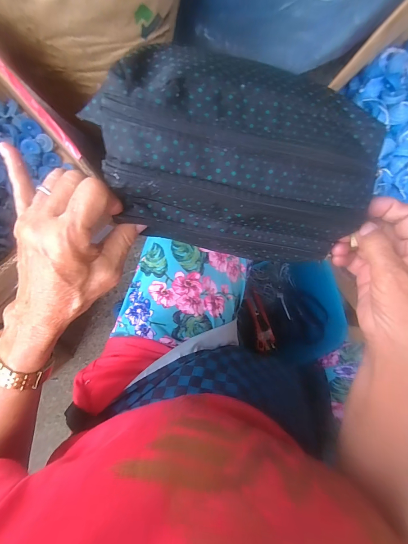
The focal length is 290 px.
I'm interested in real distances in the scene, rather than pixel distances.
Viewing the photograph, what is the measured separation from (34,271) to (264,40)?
61.5 centimetres

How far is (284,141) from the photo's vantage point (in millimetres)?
215

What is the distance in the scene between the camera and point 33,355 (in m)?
0.223

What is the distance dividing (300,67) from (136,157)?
19.46 inches

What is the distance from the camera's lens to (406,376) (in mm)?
232

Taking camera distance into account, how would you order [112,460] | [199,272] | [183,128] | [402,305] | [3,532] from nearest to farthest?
1. [3,532]
2. [112,460]
3. [183,128]
4. [402,305]
5. [199,272]

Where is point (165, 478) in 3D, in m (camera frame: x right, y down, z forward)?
(-0.022, 0.119, 0.169)

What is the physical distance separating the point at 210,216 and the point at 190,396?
147 millimetres

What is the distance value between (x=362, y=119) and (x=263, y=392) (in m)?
0.270

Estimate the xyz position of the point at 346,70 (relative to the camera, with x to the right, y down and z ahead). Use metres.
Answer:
(0.193, -0.271, 0.394)

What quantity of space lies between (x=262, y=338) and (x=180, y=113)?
43.4 cm

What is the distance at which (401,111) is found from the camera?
487 millimetres

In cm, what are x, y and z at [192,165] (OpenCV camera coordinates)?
(-0.8, -7.5, 20.5)

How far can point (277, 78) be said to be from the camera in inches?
8.77

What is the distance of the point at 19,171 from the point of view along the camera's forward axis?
230mm

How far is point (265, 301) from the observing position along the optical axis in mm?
592

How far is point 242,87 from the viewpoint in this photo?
20.7cm

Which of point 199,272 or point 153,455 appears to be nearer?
point 153,455

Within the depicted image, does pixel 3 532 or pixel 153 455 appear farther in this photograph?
pixel 153 455

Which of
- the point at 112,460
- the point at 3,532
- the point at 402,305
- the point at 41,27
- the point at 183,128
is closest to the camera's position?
the point at 3,532

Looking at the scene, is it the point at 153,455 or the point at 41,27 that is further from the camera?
the point at 41,27

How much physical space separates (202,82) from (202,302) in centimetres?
22.6

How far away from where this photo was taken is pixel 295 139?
217mm
